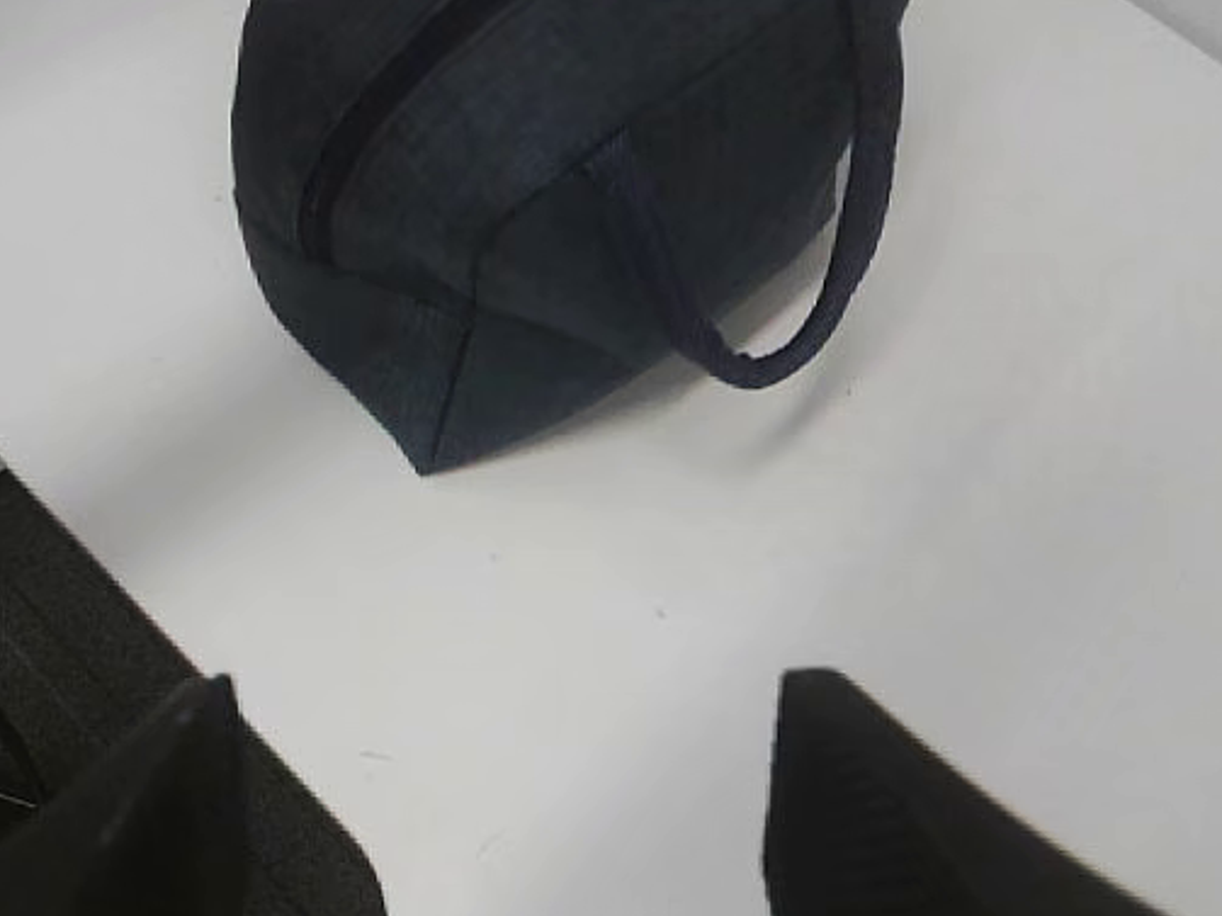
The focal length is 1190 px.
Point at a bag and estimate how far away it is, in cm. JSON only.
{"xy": [540, 166], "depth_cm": 33.1}
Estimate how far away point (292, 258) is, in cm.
39.8
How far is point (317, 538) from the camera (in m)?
0.465
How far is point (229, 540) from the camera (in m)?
0.462
